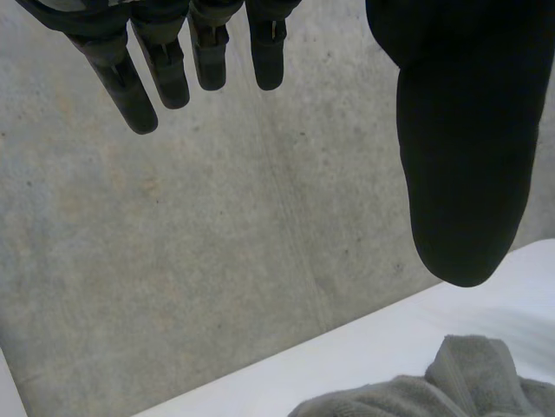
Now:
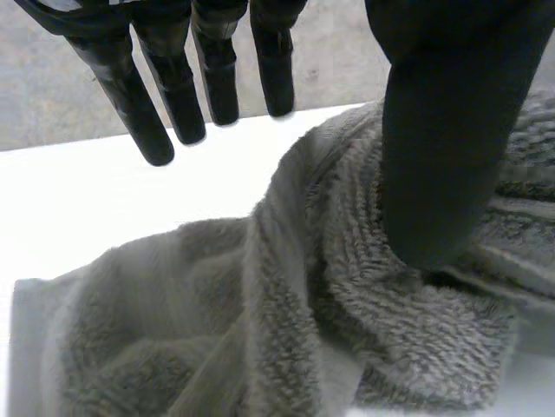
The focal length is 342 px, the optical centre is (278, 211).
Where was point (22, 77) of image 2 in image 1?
[166, 340]
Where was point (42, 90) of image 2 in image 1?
[180, 347]
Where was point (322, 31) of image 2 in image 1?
[397, 232]
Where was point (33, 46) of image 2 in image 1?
[174, 314]
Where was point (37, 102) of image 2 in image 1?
[177, 357]
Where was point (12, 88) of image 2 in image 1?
[159, 351]
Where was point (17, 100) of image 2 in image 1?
[162, 360]
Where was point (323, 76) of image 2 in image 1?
[407, 267]
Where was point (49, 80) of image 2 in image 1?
[186, 337]
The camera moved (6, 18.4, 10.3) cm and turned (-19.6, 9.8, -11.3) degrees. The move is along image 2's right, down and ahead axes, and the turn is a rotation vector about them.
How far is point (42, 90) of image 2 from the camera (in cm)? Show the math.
Match in image 1: (180, 347)
Lens distortion: small
With the camera's turn undone = (180, 347) rotated by (19.6, -9.8, 11.3) degrees = (107, 202)
Parallax in y = 202 - 90 = 112 px
Pixels from centre = 202 - 211 = -9 px
Depth = (focal length * move down - pixels from centre * move ahead) / parallax = (342 * 18.4 - (-9) * 10.3) / 112 = (6292.8 - (-92.7)) / 112 = 6385.5 / 112 = 57.0 cm
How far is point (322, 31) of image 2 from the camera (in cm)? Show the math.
Match in image 1: (397, 232)
Lens distortion: small
With the camera's turn undone = (397, 232) rotated by (19.6, -9.8, 11.3) degrees = (342, 132)
Parallax in y = 132 - 31 = 101 px
Pixels from centre = 132 - 211 = -79 px
Depth = (focal length * move down - pixels from centre * move ahead) / parallax = (342 * 18.4 - (-79) * 10.3) / 101 = (6292.8 - (-813.7)) / 101 = 7106.5 / 101 = 70.4 cm
